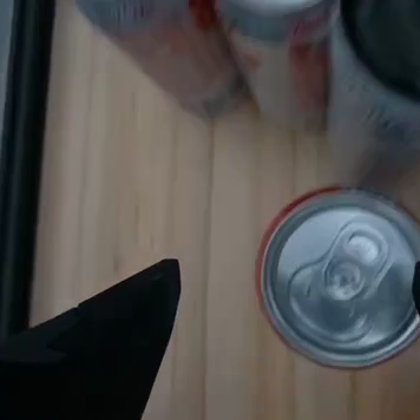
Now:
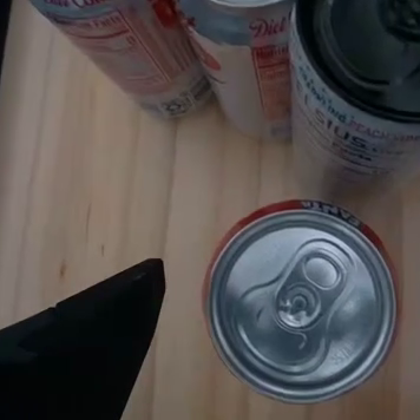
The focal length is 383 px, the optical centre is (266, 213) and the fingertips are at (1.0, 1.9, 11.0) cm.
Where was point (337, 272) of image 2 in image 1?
[378, 248]
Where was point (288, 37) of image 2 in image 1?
[329, 33]
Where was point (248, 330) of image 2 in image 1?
[300, 304]
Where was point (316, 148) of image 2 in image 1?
[357, 135]
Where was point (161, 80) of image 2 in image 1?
[199, 81]
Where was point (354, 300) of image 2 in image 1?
[395, 272]
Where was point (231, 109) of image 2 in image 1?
[267, 104]
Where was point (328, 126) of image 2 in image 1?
[369, 115]
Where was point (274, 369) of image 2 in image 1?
[323, 338]
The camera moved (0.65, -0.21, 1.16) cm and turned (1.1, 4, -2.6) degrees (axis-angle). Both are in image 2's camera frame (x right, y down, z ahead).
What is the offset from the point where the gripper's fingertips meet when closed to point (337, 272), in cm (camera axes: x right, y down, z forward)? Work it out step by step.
Same point in image 1: (378, 248)
Lens distortion: small
Corrected for the turn = (378, 248) rotated by (-1.1, -4, 2.6) degrees = (348, 259)
Disparity in y = 259 - 272 = -13 px
Pixels from centre = 259 - 213 = 46 px
Depth = (focal length · move down - pixels from centre · move ahead) / disparity = (383 · (-0.21) - 46 · 1.16) / (-13) = (-80.43 - 53.36) / (-13) = -133.79 / (-13) = 10.3 cm
Right of the camera = (x - centre x) · depth / focal length = (337 - 266) · 10.3 / 383 = 1.9 cm
Down from the camera = (y - centre y) · depth / focal length = (272 - 213) · 10.3 / 383 = 1.6 cm
From the fingertips = (right, down, depth) - fingertips = (1.9, 1.6, 10.3) - (1.0, 1.9, 11.0) = (0.9, -0.3, -0.7) cm
Would the fingertips close on that exact spot? yes
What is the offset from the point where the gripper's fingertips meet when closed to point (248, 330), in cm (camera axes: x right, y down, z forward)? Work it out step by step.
Same point in image 1: (300, 304)
Lens distortion: small
Corrected for the turn = (300, 304) rotated by (-1.1, -4, 2.6) degrees = (269, 312)
Disparity in x = 269 - 248 = 21 px
Pixels from centre = 269 - 266 = 3 px
Depth = (focal length · move right - pixels from centre · move ahead) / disparity = (383 · 0.65 - 3 · 1.16) / 21 = (248.95 - 3.48) / 21 = 245.47 / 21 = 11.7 cm
Right of the camera = (x - centre x) · depth / focal length = (248 - 266) · 11.7 / 383 = -0.5 cm
Down from the camera = (y - centre y) · depth / focal length = (330 - 213) · 11.7 / 383 = 3.6 cm
From the fingertips = (right, down, depth) - fingertips = (-0.5, 3.6, 11.7) - (1.0, 1.9, 11.0) = (-1.5, 1.7, 0.7) cm
Would the fingertips close on that exact spot? no
